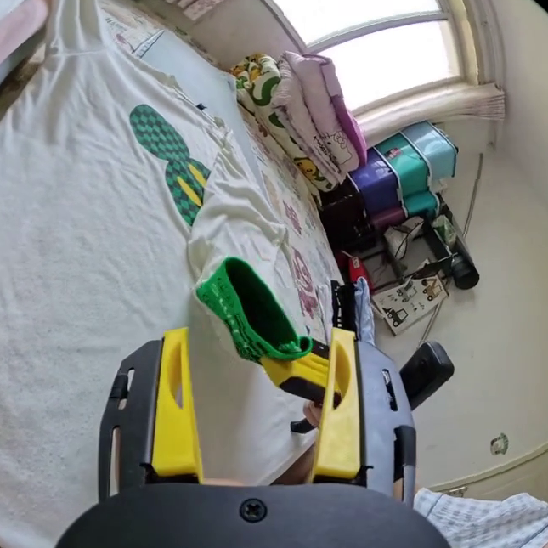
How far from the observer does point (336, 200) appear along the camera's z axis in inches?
82.82

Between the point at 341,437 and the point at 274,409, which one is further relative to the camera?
the point at 274,409

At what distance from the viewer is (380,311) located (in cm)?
237.2

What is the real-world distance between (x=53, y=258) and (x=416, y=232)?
9.142 feet

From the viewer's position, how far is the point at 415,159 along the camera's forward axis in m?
1.976

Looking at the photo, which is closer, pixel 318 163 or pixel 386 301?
pixel 318 163

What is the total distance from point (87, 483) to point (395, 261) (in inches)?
104.77

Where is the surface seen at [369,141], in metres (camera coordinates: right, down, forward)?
(0.919, -1.315, 2.086)

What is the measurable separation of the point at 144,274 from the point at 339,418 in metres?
0.232

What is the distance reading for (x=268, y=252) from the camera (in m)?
0.551

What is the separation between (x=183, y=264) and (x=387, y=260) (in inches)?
107.70

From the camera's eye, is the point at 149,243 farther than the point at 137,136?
No

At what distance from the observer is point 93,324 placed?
0.158m

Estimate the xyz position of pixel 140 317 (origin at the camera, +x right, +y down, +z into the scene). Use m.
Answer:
(-0.128, 0.037, 0.204)

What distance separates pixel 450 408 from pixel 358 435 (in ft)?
9.390

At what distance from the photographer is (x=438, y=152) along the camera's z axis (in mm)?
1874

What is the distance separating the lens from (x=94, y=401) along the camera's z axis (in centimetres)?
13.0

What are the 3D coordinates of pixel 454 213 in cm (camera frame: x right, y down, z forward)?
(218.7, -83.3, 244.2)

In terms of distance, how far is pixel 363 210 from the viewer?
7.309 feet

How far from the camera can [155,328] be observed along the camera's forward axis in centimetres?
21.3

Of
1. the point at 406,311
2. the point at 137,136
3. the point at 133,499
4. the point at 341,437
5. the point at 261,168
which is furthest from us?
the point at 406,311

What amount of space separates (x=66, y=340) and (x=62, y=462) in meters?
0.092

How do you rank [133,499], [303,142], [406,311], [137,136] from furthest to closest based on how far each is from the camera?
1. [406,311]
2. [303,142]
3. [137,136]
4. [133,499]
